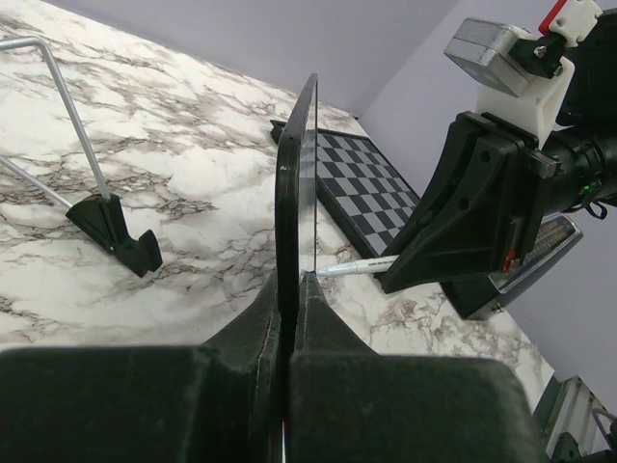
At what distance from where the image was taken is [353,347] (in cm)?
7.8

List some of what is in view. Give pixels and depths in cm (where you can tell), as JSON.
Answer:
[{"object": "marker", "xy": [353, 266], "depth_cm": 25.9}, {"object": "whiteboard", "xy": [295, 183]}]

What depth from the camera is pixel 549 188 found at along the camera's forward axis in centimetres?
22.3

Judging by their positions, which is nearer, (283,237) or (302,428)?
(302,428)

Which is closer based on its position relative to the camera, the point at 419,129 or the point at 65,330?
the point at 65,330

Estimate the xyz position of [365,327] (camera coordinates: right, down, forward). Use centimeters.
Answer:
(6.2, 10.4, 42.8)

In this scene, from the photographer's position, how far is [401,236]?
27.3 cm

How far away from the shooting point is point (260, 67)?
0.704 metres

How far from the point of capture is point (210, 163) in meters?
0.449

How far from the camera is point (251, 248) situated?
1.297 feet

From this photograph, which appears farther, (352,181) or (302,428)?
(352,181)

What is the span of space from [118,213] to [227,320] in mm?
121

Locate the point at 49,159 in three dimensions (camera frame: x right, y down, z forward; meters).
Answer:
(-0.219, -0.064, 0.313)

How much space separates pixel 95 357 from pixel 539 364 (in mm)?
777

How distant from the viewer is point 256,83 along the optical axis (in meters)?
0.700

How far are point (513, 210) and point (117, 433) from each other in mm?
262

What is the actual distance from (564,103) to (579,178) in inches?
2.15

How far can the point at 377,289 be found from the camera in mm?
495
